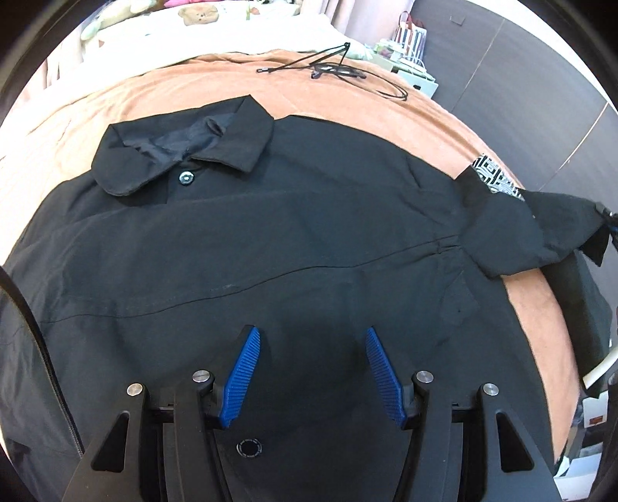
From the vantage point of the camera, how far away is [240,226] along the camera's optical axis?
14.1 centimetres

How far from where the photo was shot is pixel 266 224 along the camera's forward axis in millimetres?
147

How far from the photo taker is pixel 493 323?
148 millimetres

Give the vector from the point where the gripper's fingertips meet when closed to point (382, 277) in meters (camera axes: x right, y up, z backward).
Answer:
(0.046, 0.028, -0.015)

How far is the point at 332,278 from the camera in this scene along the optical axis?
13.7cm

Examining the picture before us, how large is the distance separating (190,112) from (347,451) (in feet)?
1.084

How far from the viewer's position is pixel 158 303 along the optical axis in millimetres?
110

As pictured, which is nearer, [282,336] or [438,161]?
[282,336]

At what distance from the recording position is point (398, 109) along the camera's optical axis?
336mm

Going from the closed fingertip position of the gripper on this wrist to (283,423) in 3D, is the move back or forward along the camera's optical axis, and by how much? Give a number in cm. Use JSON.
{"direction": "back", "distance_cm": 3.2}

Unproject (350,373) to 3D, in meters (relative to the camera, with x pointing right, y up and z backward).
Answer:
(0.021, -0.058, -0.119)

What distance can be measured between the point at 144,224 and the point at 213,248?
0.057 meters

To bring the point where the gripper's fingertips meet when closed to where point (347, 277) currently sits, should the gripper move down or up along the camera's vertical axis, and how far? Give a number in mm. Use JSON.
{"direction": "up", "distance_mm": 28}

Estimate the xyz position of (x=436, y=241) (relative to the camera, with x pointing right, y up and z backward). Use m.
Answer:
(0.103, 0.021, -0.174)

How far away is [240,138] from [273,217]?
10.2 cm

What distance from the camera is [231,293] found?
12.3 cm

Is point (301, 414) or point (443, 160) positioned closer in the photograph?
point (301, 414)

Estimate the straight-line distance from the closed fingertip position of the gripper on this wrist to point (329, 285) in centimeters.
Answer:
2.7

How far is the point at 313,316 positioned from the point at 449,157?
0.333 m

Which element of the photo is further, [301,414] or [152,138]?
[152,138]

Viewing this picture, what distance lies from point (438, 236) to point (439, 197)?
6.0cm

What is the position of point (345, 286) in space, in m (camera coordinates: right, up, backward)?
(0.020, -0.011, -0.136)

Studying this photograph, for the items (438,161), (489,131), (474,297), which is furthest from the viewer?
(489,131)

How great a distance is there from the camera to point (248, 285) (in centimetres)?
12.6

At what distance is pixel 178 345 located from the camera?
104mm

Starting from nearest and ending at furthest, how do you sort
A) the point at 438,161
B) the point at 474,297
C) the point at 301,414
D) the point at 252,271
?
the point at 301,414 → the point at 252,271 → the point at 474,297 → the point at 438,161

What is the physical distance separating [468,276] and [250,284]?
0.573 ft
